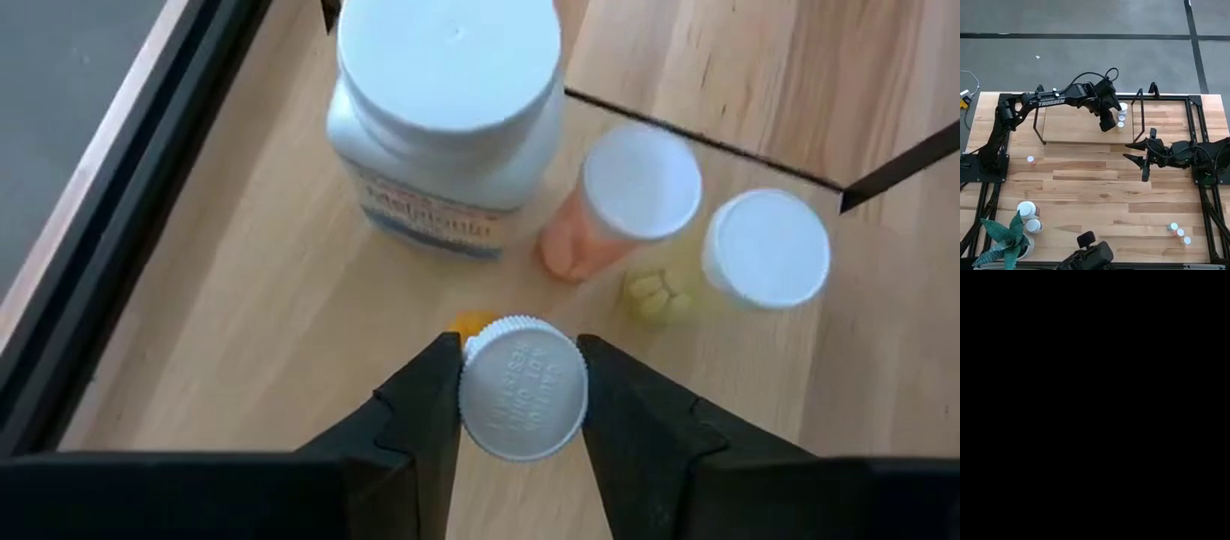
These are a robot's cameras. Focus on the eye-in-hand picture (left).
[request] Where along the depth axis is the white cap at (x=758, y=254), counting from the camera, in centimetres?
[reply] 10.7
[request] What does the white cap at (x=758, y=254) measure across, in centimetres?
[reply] 2.8
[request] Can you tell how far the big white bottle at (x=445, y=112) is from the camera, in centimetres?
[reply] 8.1
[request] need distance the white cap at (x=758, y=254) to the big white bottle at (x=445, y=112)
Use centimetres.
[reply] 7.6
